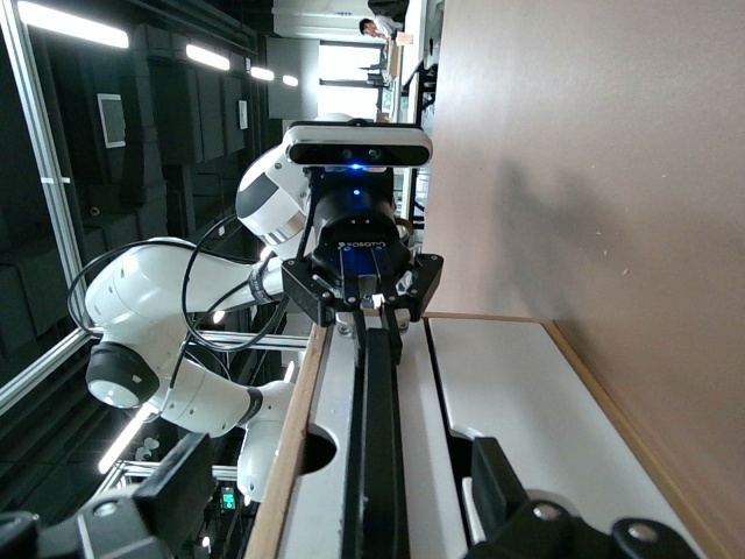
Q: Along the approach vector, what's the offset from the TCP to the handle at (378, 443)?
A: Something like 33 millimetres.
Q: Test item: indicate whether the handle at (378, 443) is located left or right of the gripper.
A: Easy: right.
